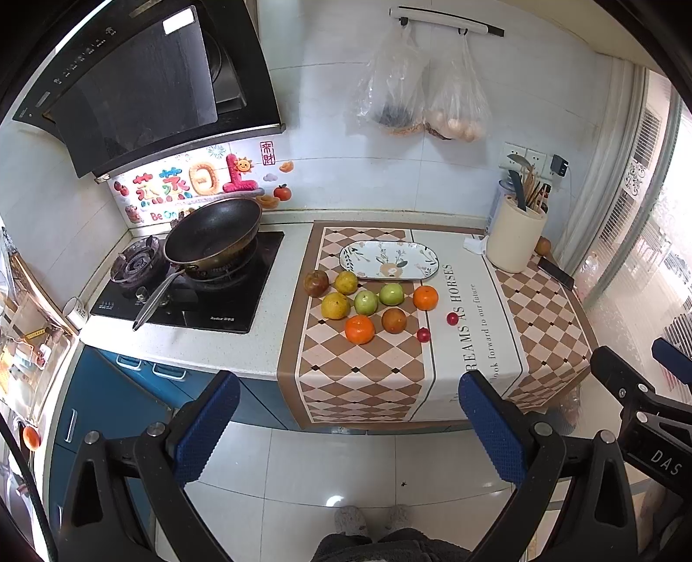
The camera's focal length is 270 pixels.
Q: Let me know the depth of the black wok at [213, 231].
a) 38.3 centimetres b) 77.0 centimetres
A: b
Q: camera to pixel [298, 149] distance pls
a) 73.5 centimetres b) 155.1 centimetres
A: a
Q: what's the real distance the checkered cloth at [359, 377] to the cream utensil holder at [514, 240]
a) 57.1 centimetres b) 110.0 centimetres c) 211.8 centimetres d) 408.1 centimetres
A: a
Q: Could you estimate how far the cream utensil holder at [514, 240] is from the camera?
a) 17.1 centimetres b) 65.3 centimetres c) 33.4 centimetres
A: b
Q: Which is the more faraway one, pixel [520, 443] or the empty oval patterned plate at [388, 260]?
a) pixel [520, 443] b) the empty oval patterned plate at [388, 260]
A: b
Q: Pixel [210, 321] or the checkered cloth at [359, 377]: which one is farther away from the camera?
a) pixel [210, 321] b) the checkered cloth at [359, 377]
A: a
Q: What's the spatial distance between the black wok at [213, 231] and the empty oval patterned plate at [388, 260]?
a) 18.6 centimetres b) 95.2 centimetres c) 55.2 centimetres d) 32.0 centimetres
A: c
